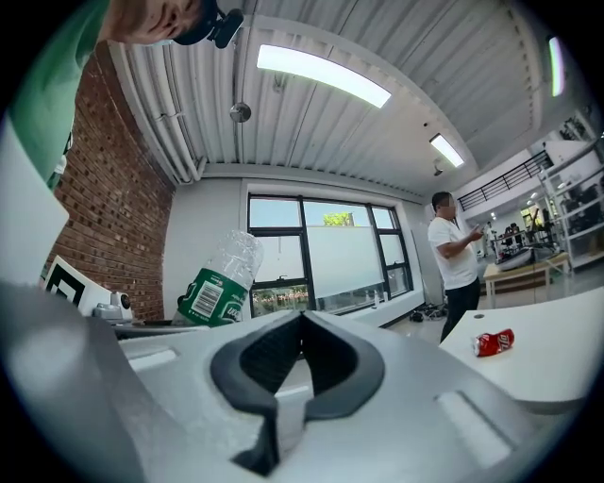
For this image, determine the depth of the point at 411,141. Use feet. Close to 5.5 ft.
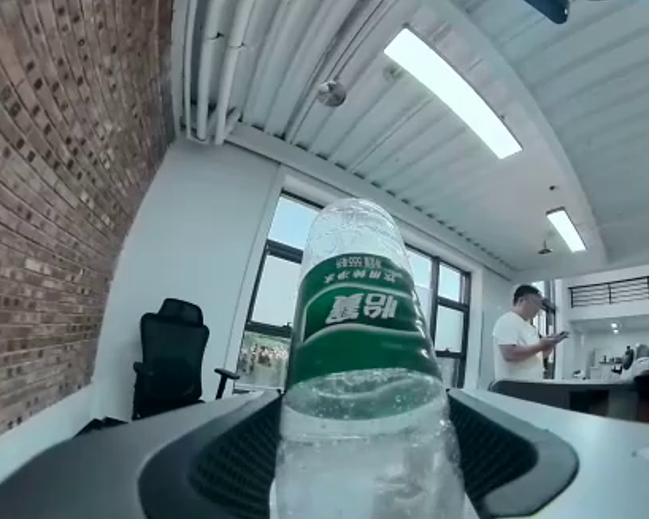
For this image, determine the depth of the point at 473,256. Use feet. Close to 11.4 ft.
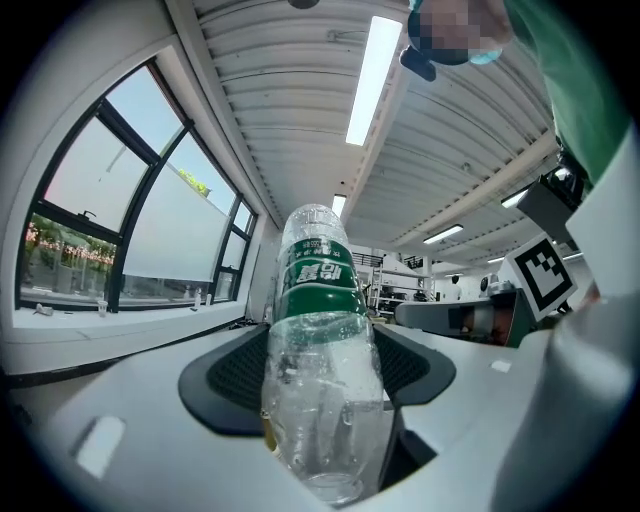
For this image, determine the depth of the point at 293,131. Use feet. Close to 5.3 ft.
